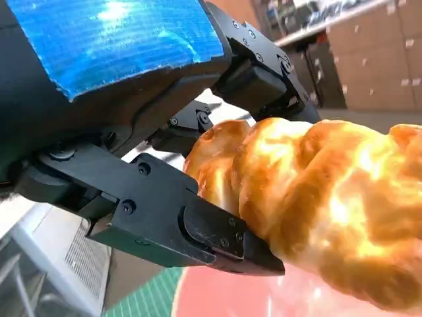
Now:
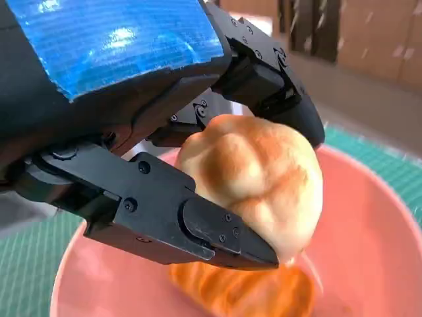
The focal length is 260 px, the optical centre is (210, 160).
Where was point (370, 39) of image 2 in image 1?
[373, 79]
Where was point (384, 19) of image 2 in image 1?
[379, 59]
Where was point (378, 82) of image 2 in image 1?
[395, 114]
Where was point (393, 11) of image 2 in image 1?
[384, 51]
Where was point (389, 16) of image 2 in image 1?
[383, 56]
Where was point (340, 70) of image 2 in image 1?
[352, 112]
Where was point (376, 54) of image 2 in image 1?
[383, 90]
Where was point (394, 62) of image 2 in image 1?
[404, 92]
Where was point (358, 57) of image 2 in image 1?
[366, 96]
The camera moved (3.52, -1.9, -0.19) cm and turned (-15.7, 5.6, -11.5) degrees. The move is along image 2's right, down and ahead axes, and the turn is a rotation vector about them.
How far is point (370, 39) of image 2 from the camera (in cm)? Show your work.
In image 1: (373, 79)
Lens distortion: small
Without the rotation = (373, 79) rotated by (15.7, -5.6, 11.5) degrees = (376, 36)
Disparity in x = 376 - 370 = 6 px, too small to triangulate
Estimated depth ≈ 187.1 cm
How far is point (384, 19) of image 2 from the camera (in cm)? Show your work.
In image 1: (379, 59)
Lens distortion: small
Without the rotation = (379, 59) rotated by (15.7, -5.6, 11.5) degrees = (389, 14)
Disparity in x = 389 - 384 = 5 px, too small to triangulate
Estimated depth ≈ 171.7 cm
